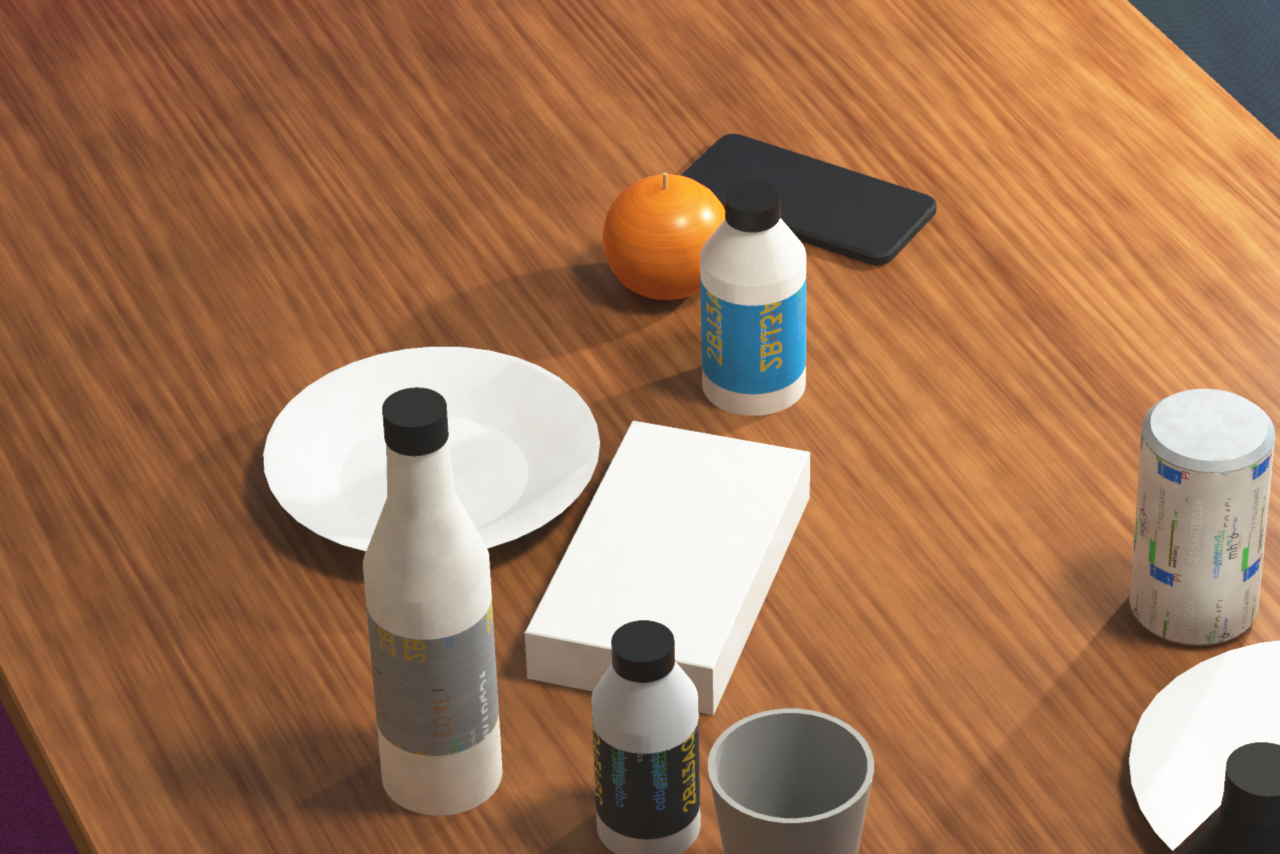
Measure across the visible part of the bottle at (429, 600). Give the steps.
True span ≈ 6.0 cm
Edge pixels: (366, 606), (491, 596)
Span in pixels = √((491 - 366)² + (606 - 596)²) = 125 px
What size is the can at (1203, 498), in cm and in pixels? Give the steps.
True span ≈ 13.3 cm
Edge pixels: (1193, 645), (1211, 389)
Span in pixels = √((1211 - 1193)² + (645 - 389)²) = 257 px
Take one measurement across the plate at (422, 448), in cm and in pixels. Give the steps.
True span ≈ 18.2 cm
Edge pixels: (264, 452), (599, 444)
Span in pixels = √((599 - 264)² + (452 - 444)²) = 335 px
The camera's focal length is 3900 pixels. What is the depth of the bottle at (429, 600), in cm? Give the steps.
Depth = focal length × true span / span in pixels = 3900 × 6.0 / 125 = 187.2 cm
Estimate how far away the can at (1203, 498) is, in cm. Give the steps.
Depth = focal length × true span / span in pixels = 3900 × 13.3 / 257 = 201.8 cm
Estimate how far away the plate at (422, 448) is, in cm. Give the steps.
Depth = focal length × true span / span in pixels = 3900 × 18.2 / 335 = 211.9 cm
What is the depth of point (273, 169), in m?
2.358
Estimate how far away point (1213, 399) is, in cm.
196.2
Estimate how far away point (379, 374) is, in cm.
216.6
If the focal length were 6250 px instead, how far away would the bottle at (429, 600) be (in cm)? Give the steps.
Depth = focal length × true span / span in pixels = 6250 × 6.0 / 125 = 300.0 cm
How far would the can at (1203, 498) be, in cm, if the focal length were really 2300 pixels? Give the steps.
Depth = focal length × true span / span in pixels = 2300 × 13.3 / 257 = 119.0 cm
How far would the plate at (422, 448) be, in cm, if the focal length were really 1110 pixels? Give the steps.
Depth = focal length × true span / span in pixels = 1110 × 18.2 / 335 = 60.3 cm
